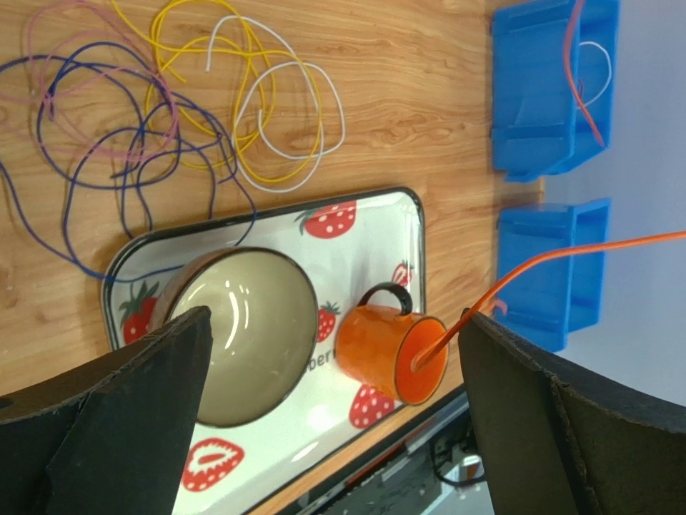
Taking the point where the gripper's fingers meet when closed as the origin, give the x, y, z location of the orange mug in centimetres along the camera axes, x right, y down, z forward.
(4.7, 5.0, 29.2)

